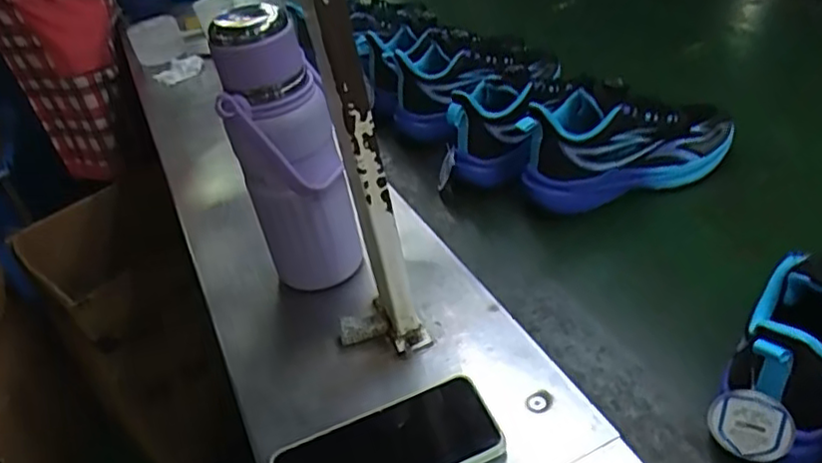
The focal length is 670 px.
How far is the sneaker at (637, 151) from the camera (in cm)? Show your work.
Opposite edges: (526, 166), (735, 131)
Real size parallel to the image plane ≈ 23.1 cm
Apparent size = √((735 − 526)² + (166 − 131)²) = 212 px
Distance = focal length × real size ÷ apparent size = 670 × 23.1 ÷ 212 = 73.0 cm
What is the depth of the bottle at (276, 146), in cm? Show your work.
Opposite edges: (246, 5), (317, 289)
Real size parallel to the image plane ≈ 25.8 cm
Apparent size = √((317 − 246)² + (289 − 5)²) = 293 px
Distance = focal length × real size ÷ apparent size = 670 × 25.8 ÷ 293 = 59.0 cm
